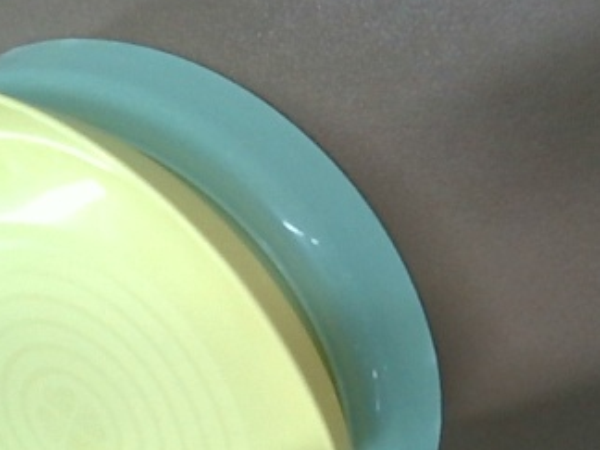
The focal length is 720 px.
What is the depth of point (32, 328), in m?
0.19
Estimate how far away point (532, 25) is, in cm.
14.5
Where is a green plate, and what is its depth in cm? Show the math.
Location: (347, 280)
Edges: (74, 39), (440, 429)
Span in pixels = √((440 - 74)² + (429 - 39)²) = 535 px
Actual span ≈ 13.4 cm
Distance = focal length · actual span / span in pixels = 720 · 13.4 / 535 = 18.0 cm
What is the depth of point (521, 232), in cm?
16.0
